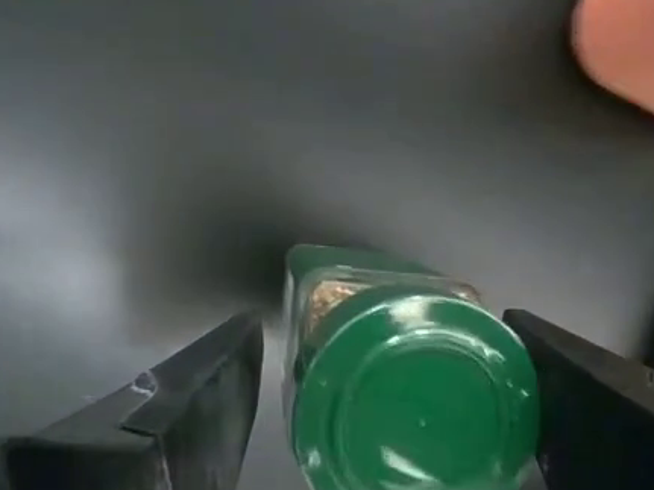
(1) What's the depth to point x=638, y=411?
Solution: That's 6.3 centimetres.
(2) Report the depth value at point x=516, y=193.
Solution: That's 19.4 centimetres.
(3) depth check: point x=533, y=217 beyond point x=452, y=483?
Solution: Yes.
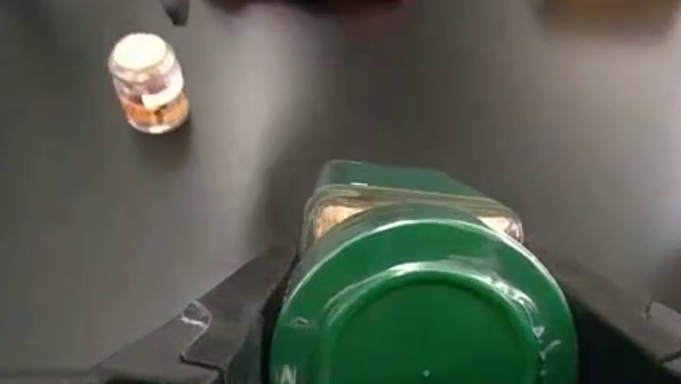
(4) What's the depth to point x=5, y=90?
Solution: That's 37.1 centimetres.
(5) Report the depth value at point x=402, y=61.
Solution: That's 41.0 centimetres.
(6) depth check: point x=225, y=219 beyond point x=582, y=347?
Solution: Yes.
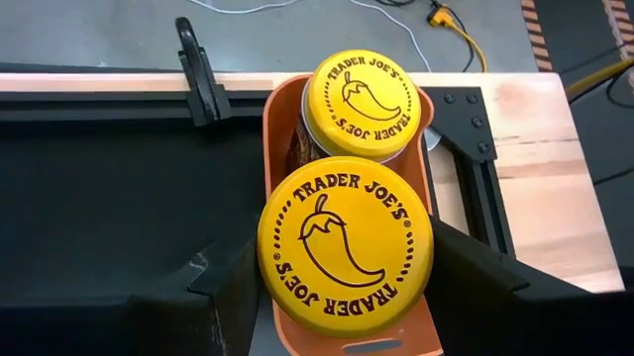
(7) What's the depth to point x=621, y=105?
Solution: That's 126.8 centimetres.
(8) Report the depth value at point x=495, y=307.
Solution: That's 6.3 centimetres.
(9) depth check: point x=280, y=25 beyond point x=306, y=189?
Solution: Yes.
